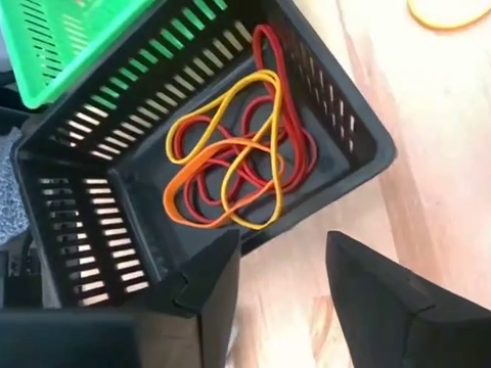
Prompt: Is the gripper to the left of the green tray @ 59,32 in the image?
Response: no

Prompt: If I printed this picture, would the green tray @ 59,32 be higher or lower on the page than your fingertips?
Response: higher

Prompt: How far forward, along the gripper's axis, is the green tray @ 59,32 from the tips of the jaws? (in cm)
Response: 14.1 centimeters

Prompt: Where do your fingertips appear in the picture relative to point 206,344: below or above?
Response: above

